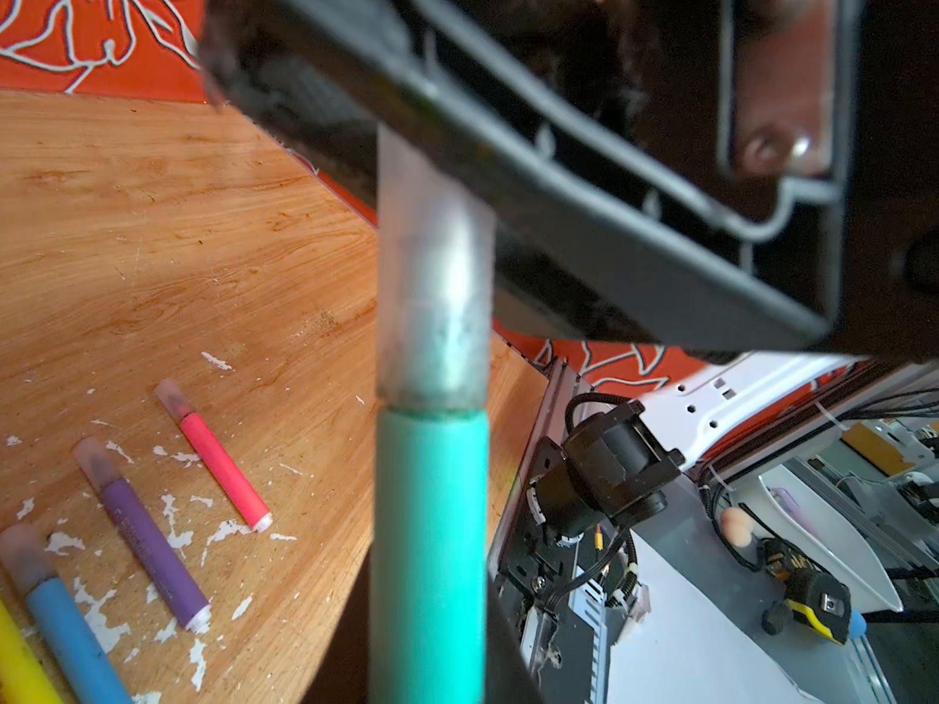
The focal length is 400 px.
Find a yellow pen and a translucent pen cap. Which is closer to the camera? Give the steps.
Yellow pen: pixel (11, 667), depth ~ 18.9 cm
Translucent pen cap: pixel (18, 547), depth ~ 21.5 cm
Comparison: 18.9 < 21.5
Closer to the camera: yellow pen
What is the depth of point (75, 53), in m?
0.517
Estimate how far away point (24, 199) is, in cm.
37.5
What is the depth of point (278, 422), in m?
0.354
